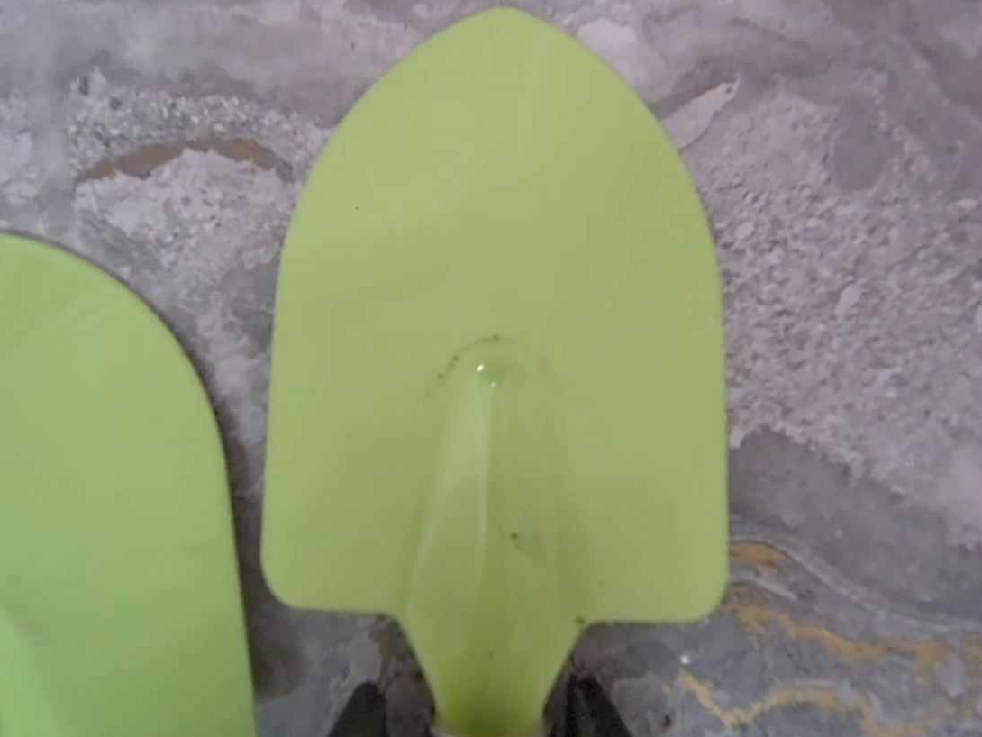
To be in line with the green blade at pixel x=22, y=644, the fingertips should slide 3 in to the left.
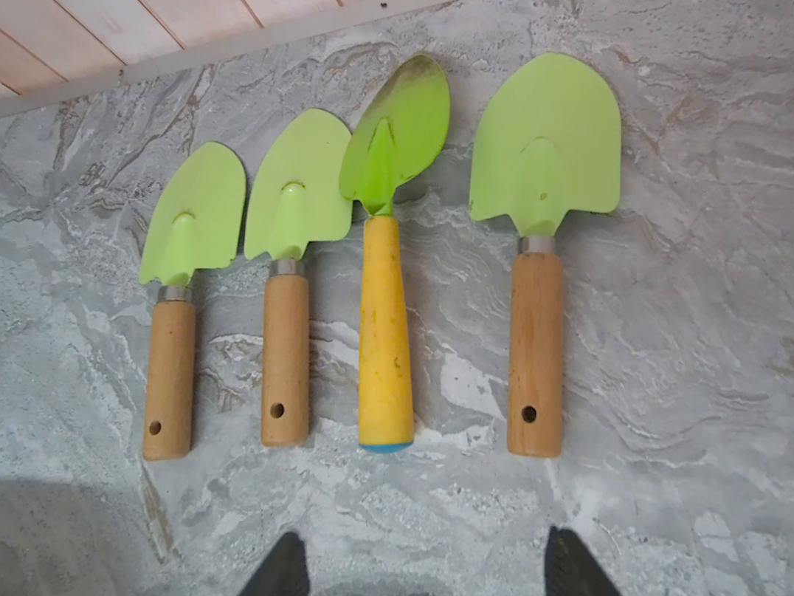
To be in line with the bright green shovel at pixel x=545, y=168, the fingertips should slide 2 in to the right.
